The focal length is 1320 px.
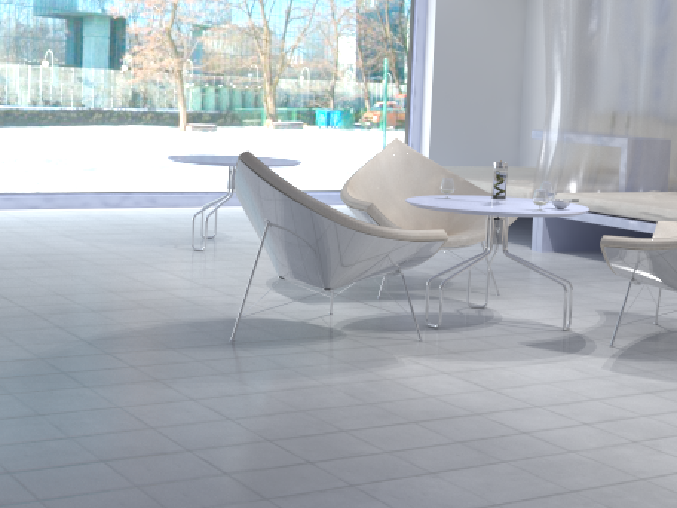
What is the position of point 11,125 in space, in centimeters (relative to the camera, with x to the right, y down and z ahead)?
(-278, -110, 1139)

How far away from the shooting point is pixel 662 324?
604 cm

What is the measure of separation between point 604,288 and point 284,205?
252cm

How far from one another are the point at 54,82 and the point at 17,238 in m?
3.61

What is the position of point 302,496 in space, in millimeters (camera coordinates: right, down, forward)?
(-89, 609, 3394)

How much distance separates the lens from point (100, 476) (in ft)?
11.6

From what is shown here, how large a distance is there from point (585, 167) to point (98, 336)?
4.33 meters

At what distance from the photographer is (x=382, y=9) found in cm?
1307

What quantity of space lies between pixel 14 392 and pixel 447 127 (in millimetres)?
7565

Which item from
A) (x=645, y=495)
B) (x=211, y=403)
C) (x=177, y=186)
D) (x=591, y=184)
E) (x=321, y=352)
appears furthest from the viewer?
(x=177, y=186)

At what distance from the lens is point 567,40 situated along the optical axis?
844 centimetres

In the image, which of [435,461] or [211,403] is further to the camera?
[211,403]

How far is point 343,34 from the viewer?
12.9m

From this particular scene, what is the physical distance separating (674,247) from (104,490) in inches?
106

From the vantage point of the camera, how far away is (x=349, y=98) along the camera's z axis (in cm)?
1302

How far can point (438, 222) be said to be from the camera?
275 inches

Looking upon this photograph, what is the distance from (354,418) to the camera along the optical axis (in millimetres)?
4184

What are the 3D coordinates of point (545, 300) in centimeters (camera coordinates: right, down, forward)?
(104, 23, 659)

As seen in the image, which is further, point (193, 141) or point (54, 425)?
point (193, 141)

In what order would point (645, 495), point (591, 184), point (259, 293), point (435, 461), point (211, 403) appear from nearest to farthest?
point (645, 495), point (435, 461), point (211, 403), point (259, 293), point (591, 184)

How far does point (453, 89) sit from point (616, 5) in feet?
9.62

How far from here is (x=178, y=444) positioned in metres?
3.83

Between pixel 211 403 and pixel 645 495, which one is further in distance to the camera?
pixel 211 403
